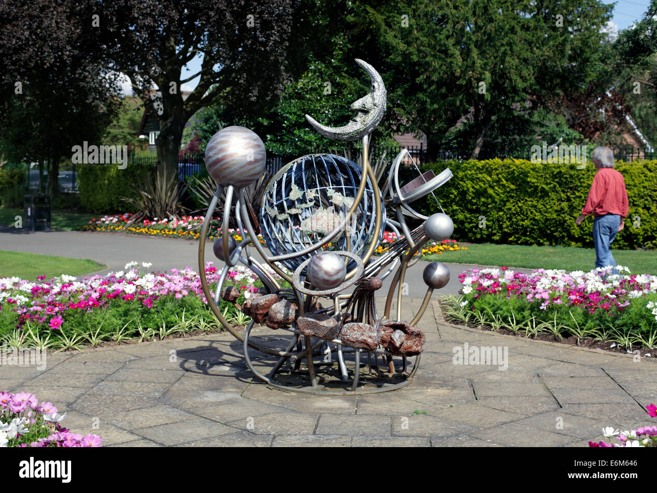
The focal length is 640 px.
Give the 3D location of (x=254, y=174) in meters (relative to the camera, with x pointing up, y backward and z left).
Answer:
(0.49, -4.35, 0.50)

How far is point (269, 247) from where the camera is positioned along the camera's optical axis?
5004 mm

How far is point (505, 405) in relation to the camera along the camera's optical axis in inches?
175

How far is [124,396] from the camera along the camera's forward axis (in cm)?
454

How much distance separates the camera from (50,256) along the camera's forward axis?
491 inches

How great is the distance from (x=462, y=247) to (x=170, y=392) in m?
10.4

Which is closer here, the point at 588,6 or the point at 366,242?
the point at 366,242

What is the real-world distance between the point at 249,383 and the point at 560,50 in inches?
584

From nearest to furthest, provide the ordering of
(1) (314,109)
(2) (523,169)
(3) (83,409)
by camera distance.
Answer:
(3) (83,409) < (2) (523,169) < (1) (314,109)

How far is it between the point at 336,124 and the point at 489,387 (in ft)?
45.5

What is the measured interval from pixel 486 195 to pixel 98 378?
472 inches

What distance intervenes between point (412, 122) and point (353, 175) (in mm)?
13032

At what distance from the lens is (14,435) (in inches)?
114

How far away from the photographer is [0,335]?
591 centimetres

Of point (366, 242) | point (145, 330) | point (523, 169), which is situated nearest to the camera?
point (366, 242)

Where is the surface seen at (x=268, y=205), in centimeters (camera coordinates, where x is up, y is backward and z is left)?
(32, -504, 48)

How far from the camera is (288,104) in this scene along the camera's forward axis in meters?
18.1

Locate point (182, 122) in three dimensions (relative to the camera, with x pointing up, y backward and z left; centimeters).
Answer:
(388, -1995, 456)

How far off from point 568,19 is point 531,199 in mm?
5618

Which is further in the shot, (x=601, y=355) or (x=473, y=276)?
(x=473, y=276)

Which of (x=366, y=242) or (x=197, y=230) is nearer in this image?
(x=366, y=242)

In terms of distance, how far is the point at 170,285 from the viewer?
6808mm

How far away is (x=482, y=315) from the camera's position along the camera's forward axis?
7083mm
